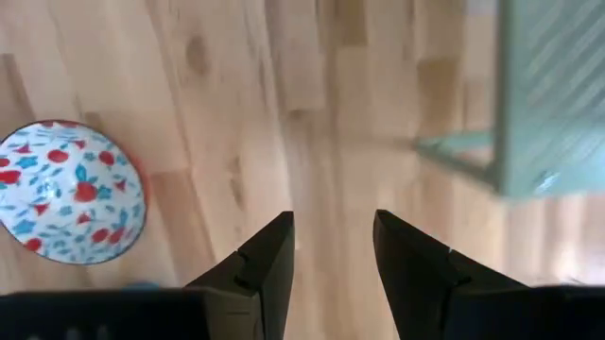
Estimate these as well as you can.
Must the jaws be moved left so they line up with the floral bowl at (x=65, y=204)? Reply YES or NO.

YES

Along the approach direction, how far is the floral bowl at (x=65, y=204) past the fingertips? No need to be exact.

0.16 m

